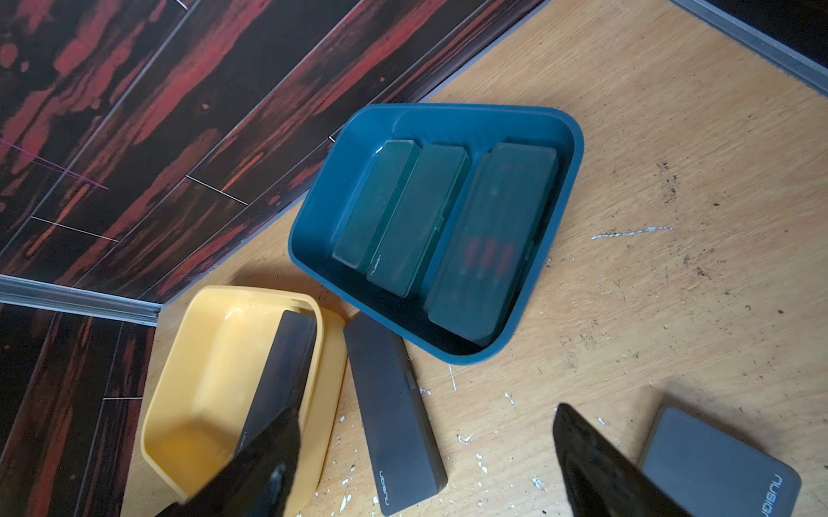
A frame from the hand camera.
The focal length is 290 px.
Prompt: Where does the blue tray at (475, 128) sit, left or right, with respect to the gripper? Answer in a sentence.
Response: Horizontally, the blue tray is offset from the gripper to the right.

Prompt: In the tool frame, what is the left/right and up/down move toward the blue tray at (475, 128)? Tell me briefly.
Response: Move 6.1cm right and 6.1cm up.

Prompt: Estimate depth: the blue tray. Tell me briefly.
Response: From the lens, the blue tray is about 34.6cm away.

